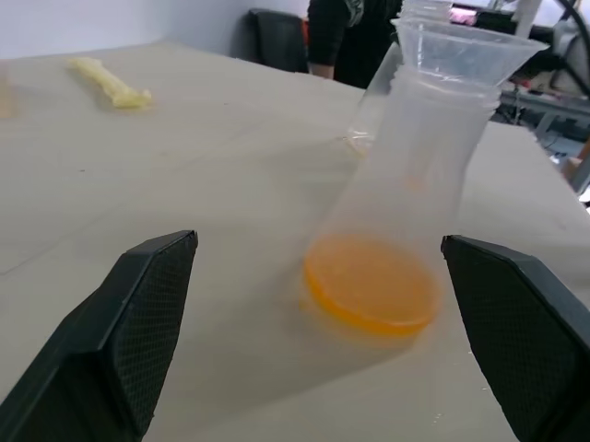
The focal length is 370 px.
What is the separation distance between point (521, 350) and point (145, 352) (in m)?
0.07

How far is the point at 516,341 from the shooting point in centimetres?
6.9

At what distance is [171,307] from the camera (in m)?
0.08

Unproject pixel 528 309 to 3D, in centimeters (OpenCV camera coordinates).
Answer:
(4.3, 1.6, 6.6)

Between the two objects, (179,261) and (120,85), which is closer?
(179,261)

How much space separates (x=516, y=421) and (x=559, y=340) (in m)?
0.02

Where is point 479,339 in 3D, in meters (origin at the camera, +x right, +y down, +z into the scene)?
(0.041, 0.026, 0.080)

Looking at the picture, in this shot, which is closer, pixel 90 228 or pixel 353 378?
pixel 353 378

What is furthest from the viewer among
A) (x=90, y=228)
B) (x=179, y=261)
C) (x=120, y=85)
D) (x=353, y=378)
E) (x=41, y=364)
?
(x=120, y=85)

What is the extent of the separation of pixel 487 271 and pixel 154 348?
0.07m

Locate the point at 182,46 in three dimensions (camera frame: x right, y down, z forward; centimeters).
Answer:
(-25.6, -40.3, 82.6)

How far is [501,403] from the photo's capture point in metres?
0.07

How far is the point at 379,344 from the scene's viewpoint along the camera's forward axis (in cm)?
19.2

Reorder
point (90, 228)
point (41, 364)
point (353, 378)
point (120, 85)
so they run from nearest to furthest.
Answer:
point (41, 364), point (353, 378), point (90, 228), point (120, 85)

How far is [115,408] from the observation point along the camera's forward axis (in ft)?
0.20

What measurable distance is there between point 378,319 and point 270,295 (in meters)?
0.06

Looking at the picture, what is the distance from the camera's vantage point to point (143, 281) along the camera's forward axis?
6.7cm

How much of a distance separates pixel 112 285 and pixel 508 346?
0.250ft

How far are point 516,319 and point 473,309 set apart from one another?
0.048 feet

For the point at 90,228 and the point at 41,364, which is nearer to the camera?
the point at 41,364

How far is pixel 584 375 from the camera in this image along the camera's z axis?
0.06 meters

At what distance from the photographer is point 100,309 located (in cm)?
6.1

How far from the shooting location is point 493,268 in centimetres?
7.7
